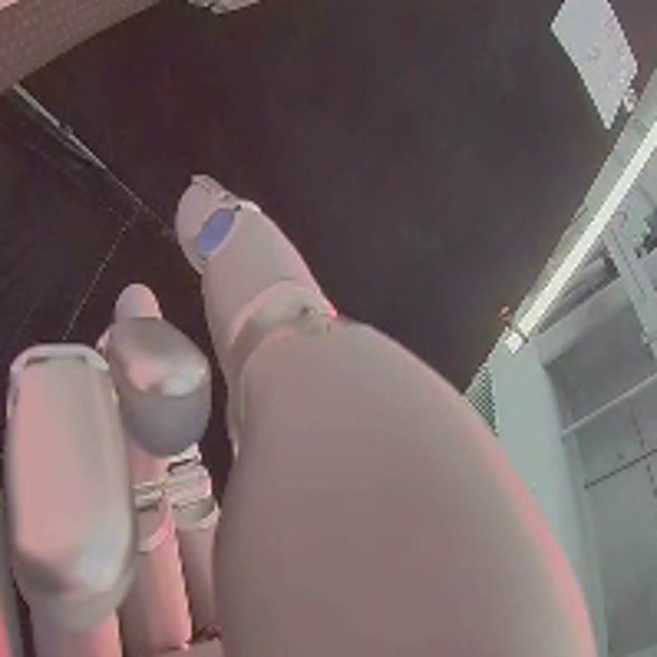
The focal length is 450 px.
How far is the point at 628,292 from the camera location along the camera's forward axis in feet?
7.799

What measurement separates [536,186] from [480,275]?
9.42 inches

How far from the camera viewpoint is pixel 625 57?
102.4cm

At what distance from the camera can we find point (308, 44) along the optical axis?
882mm

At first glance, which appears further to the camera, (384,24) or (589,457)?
(589,457)

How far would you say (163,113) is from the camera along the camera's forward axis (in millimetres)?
853

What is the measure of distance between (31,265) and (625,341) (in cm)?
321.5

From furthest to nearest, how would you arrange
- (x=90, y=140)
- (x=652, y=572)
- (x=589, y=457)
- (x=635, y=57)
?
(x=589, y=457)
(x=652, y=572)
(x=635, y=57)
(x=90, y=140)

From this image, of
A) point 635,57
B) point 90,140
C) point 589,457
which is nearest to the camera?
point 90,140

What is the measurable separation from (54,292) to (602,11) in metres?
1.393

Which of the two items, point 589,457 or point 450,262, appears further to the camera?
point 589,457

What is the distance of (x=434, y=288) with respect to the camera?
1113 mm

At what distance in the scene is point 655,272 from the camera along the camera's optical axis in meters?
2.560

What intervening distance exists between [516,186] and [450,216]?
0.635 ft

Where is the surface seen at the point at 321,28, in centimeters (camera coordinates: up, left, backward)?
(51.0, 0.2, -87.6)

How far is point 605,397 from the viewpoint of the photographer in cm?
270.6

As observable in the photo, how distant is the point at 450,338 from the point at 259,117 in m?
0.653

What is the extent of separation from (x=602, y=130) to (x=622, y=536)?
216.6 cm

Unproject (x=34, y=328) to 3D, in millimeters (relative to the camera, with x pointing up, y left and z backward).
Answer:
(7, 507, -668)

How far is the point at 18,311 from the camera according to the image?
65.1 cm

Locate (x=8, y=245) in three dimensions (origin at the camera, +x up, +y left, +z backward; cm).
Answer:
(13.0, 56.8, -66.5)

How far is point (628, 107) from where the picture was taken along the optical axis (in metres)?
1.074

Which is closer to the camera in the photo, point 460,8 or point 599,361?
point 460,8
